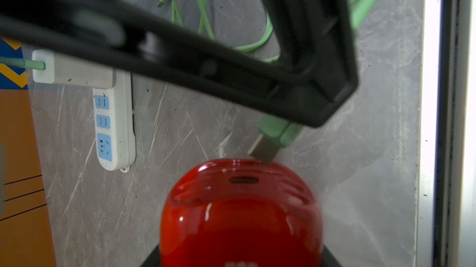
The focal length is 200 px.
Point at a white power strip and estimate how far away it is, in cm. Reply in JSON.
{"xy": [115, 136], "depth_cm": 25.4}
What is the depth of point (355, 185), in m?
0.152
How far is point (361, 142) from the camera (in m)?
0.147
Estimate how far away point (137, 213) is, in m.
0.298
